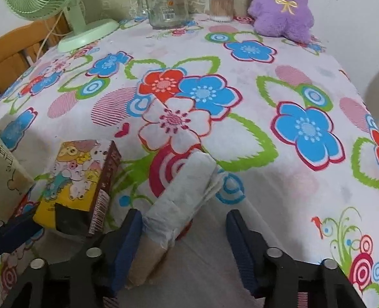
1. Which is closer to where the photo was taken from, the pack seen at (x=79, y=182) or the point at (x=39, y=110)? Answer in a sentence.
It looks like the pack seen at (x=79, y=182) is nearer.
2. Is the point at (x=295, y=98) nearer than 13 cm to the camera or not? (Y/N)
N.
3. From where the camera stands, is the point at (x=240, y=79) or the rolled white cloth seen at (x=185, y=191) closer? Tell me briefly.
Should be the rolled white cloth seen at (x=185, y=191).
